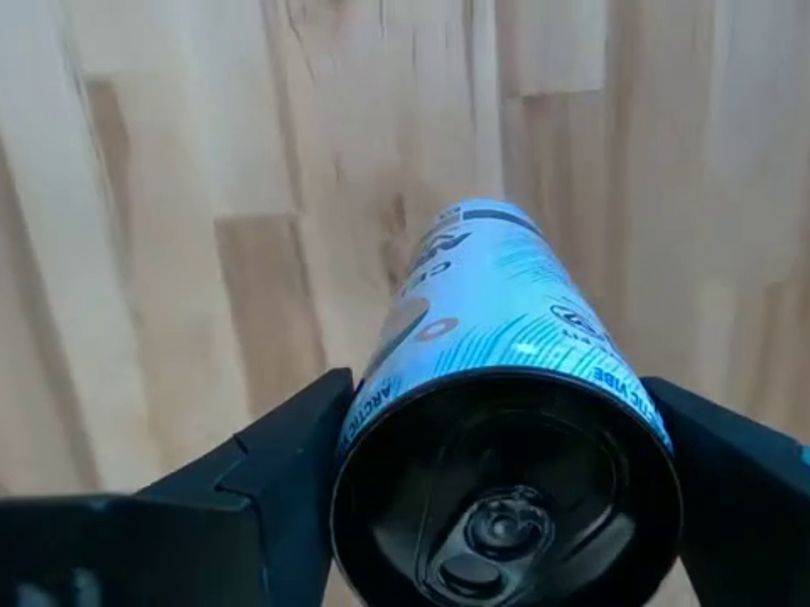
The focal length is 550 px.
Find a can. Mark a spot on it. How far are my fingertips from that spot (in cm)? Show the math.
Where the fingertips would meet: at (509, 399), depth ≈ 10.9 cm
Can: at (505, 498), depth ≈ 8.6 cm
Ahead = object depth − fingertip depth = 8.6 − 10.9 = -2.3 cm
Right of the fingertips ≈ -0.3 cm
Down from the fingertips ≈ 1.2 cm
Straight-line distance = √(ahead² + right² + down²) = √((-2.3)² + (-0.3)² + 1.2²) = 2.6 cm
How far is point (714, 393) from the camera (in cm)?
26.8
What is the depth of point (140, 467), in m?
0.290
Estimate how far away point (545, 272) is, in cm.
12.5
